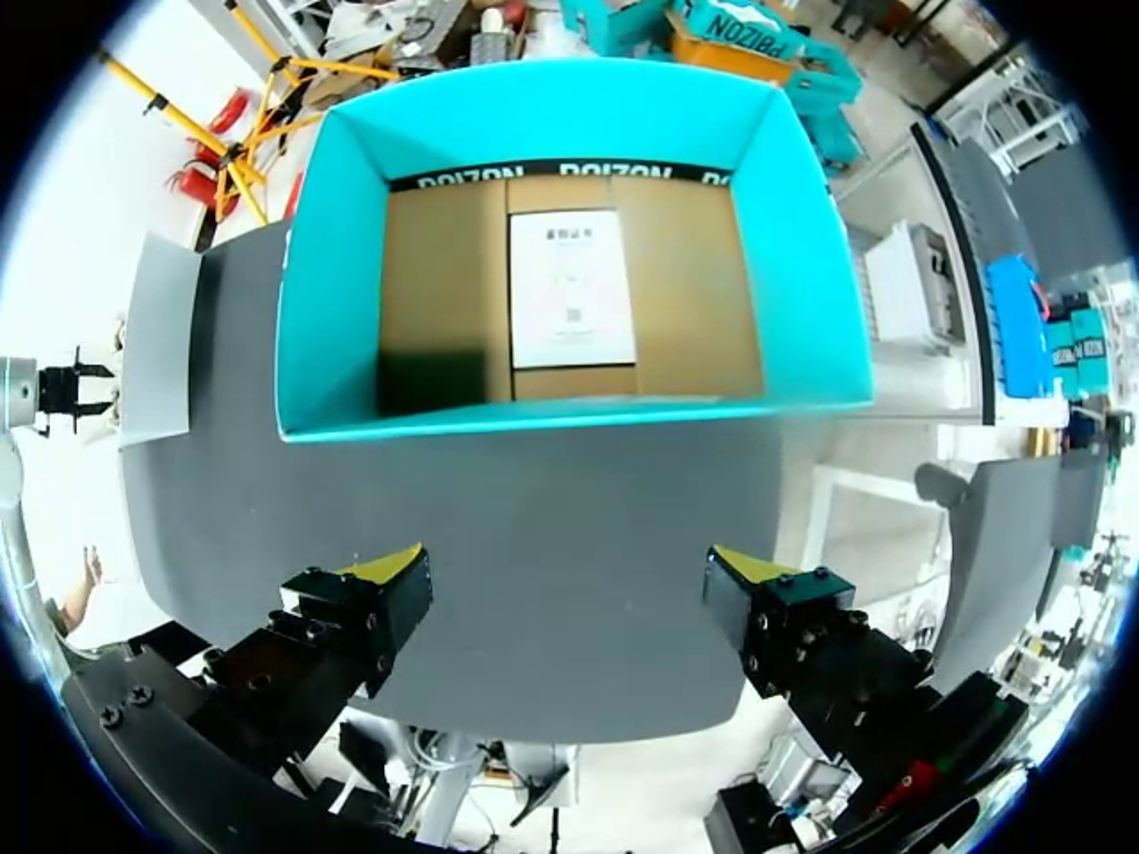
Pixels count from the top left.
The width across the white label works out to 0.114 metres.
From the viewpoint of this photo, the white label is 0.345 metres away.
